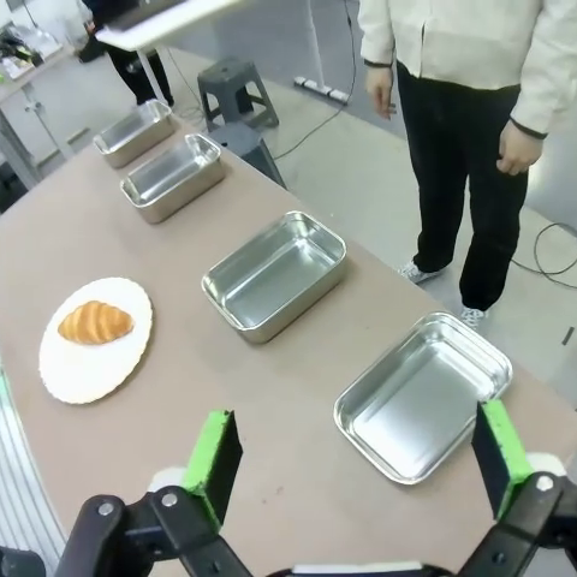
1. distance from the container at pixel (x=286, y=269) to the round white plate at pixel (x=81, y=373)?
~356 mm
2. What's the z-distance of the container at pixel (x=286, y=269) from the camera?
~634 mm
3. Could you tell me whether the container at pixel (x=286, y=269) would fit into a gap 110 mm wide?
no
